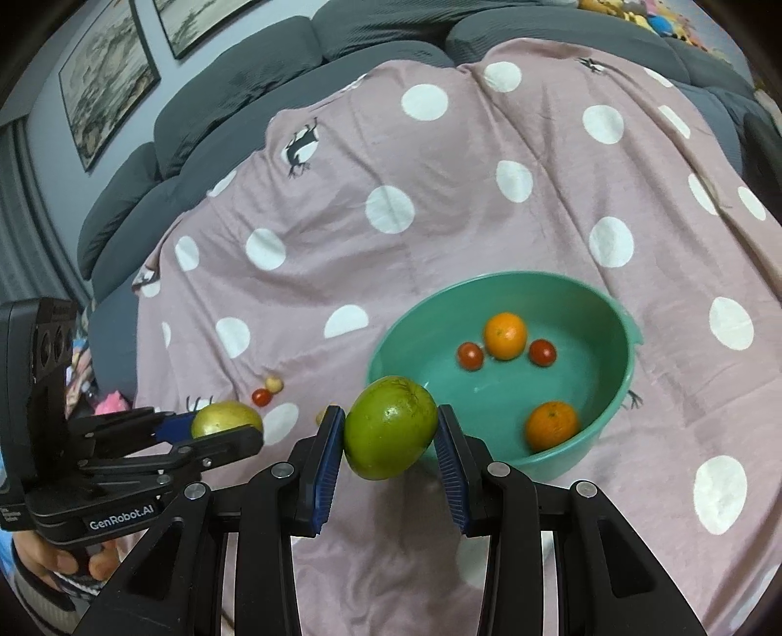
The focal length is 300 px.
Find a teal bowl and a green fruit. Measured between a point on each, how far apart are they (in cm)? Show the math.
Teal bowl: at (593, 332), depth ~ 21.9 cm
Green fruit: at (392, 420), depth ~ 9.8 cm
Difference in the image plane ~ 17.9 cm
Depth difference = 21.9 - 9.8 = 12.1 cm
Total distance = sqrt(difference in the image plane**2 + depth difference**2) = sqrt(17.9**2 + 12.1**2) = 21.6 cm
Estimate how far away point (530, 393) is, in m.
0.249
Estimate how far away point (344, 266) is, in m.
0.433
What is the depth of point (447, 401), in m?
0.283
